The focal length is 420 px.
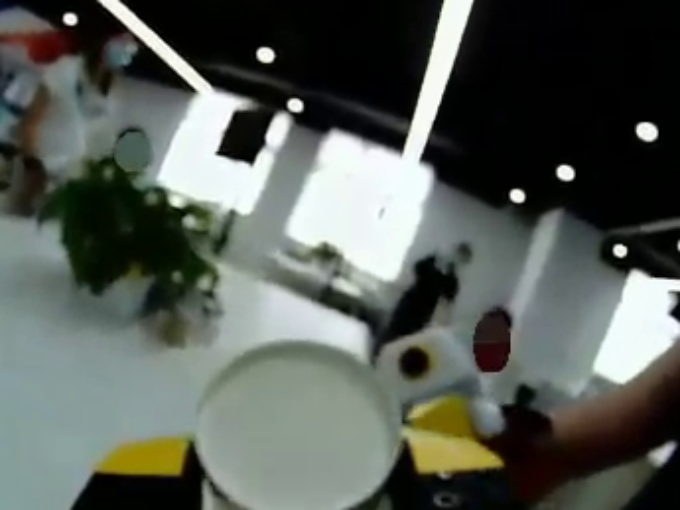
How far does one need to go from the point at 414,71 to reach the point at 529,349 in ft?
11.09

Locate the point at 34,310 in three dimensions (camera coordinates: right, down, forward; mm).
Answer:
(-533, 98, 591)

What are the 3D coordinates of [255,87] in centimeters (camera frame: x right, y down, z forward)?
(-109.1, -225.4, 524.0)

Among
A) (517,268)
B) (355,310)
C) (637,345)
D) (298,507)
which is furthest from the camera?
(517,268)

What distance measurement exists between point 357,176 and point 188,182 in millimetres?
2251

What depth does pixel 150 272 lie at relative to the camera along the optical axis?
0.74 meters

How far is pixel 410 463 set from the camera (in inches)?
3.68

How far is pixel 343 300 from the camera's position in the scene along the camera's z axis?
3.33 m

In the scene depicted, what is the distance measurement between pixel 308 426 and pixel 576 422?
0.30m

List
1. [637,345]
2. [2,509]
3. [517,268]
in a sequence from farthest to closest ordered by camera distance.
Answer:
[517,268] > [637,345] > [2,509]

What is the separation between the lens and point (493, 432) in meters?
0.23

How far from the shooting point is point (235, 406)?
0.10m

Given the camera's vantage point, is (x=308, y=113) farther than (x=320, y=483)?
Yes

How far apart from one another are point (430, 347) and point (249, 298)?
128.0cm

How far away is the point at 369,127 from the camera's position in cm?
531.7

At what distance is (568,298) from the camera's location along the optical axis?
4679 mm

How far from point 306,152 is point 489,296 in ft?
9.96

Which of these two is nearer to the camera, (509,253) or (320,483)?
(320,483)

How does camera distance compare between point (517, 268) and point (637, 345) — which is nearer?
point (637, 345)

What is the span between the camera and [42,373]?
1.452 ft

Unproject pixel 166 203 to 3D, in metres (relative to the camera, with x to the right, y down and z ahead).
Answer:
(-0.328, -0.099, 0.747)

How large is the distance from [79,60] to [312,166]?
13.621 ft

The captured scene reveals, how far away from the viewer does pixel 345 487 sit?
0.282 feet
